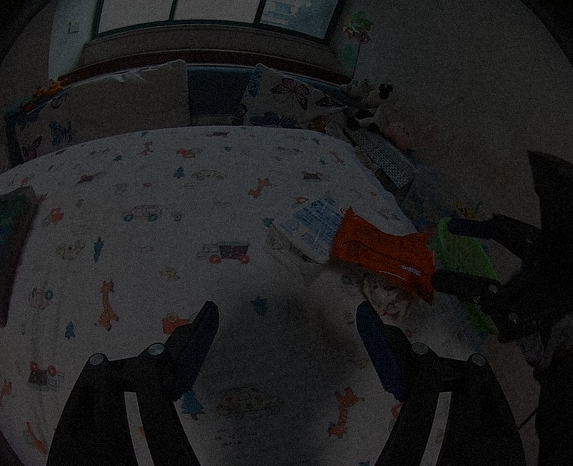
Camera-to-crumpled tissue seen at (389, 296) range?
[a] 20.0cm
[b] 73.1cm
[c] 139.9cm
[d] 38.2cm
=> [a] 20.0cm
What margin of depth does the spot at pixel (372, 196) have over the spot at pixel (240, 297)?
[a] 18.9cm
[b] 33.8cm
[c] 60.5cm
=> [a] 18.9cm
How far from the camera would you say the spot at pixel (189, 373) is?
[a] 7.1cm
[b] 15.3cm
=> [a] 7.1cm
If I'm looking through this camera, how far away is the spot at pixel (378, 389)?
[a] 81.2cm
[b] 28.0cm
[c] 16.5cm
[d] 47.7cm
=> [c] 16.5cm
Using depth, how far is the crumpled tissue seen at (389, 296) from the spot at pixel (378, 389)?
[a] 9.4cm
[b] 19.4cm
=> [a] 9.4cm
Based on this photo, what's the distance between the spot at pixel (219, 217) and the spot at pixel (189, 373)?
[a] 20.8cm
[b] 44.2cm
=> [a] 20.8cm
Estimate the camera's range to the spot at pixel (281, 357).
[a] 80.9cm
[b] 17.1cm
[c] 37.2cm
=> [b] 17.1cm
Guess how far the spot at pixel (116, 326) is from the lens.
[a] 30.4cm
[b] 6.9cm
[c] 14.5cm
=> [c] 14.5cm
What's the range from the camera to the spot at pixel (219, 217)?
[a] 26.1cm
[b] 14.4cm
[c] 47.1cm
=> [a] 26.1cm
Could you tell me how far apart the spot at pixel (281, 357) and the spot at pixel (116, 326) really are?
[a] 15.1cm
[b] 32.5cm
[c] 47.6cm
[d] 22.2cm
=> [a] 15.1cm
